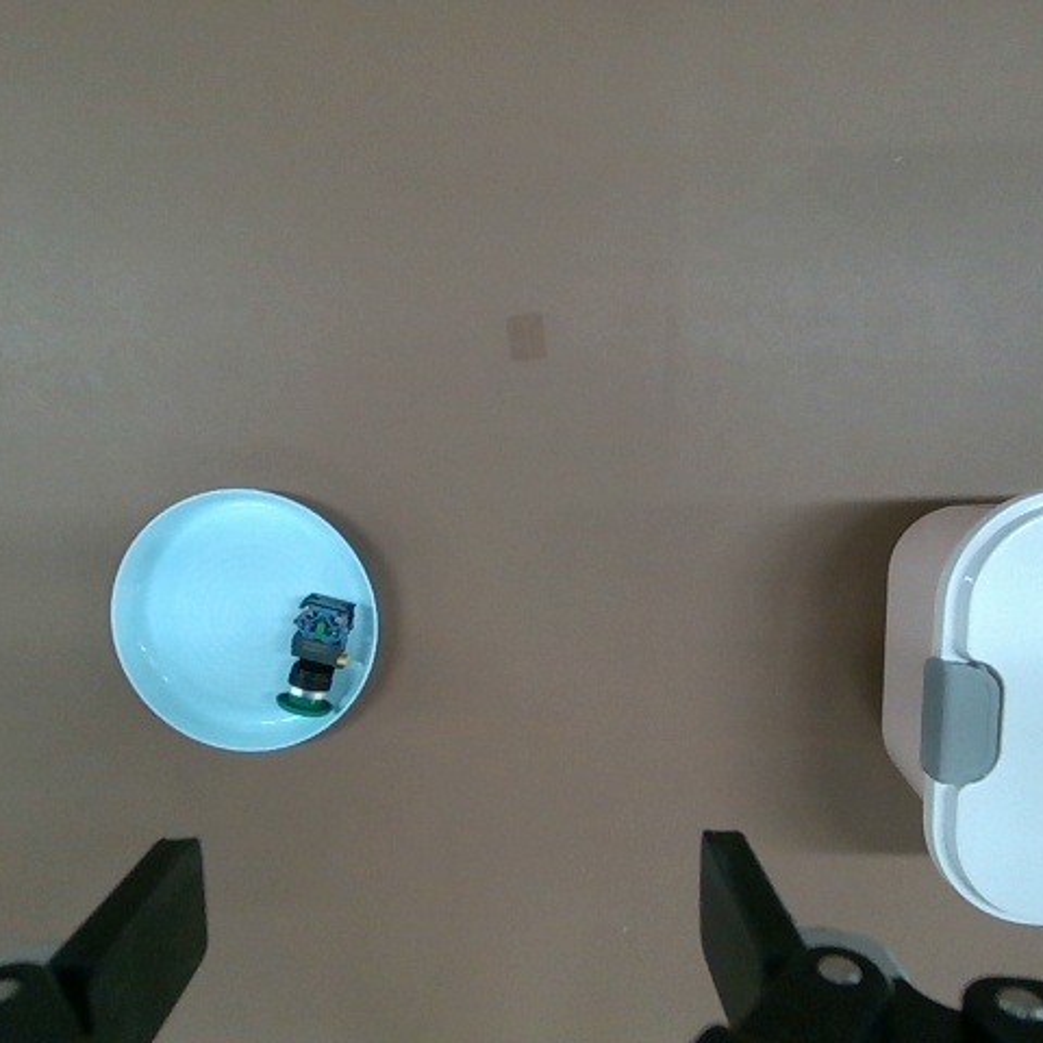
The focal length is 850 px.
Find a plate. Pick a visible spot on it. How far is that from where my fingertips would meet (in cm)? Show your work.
Where the fingertips would meet: pixel (458, 849), depth ≈ 16.4 cm
Plate: pixel (216, 574), depth ≈ 58.3 cm
Forward = object depth − fingertip depth = 58.3 − 16.4 = 41.9 cm
Right of the fingertips ≈ -19.5 cm
Down from the fingertips ≈ -3.2 cm
Distance = √(forward² + right² + down²) = √(41.9² + (-19.5)² + (-3.2)²) = 46.3 cm
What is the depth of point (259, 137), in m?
0.546
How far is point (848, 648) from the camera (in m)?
0.579
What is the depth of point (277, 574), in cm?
58.2
